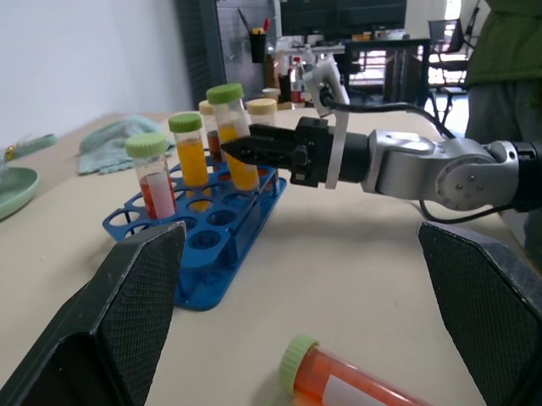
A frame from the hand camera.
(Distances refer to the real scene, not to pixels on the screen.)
Distance (pixel (490, 251), pixel (351, 376)) - 0.140m
more remote of pixel (102, 165) and pixel (264, 112) - pixel (102, 165)
pixel (499, 320) range from camera - 0.067m
pixel (526, 177) distance from lens - 0.278m
farther from viewpoint pixel (490, 251) vs pixel (324, 230) - pixel (324, 230)
